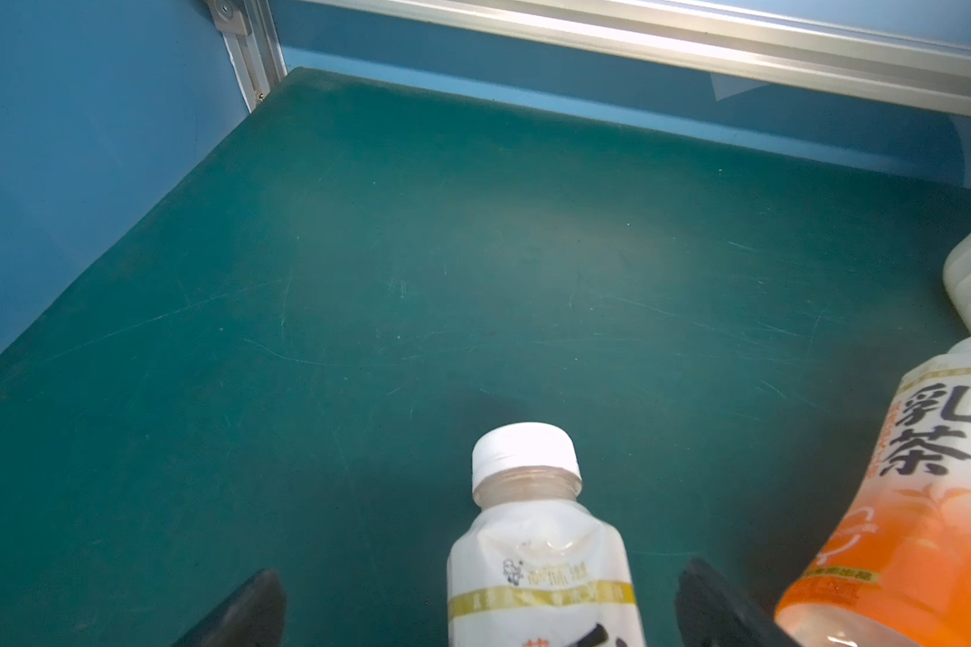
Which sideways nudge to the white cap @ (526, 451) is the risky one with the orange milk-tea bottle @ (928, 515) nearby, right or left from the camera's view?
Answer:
Right
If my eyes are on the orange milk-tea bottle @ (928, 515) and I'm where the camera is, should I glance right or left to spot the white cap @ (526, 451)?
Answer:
Left
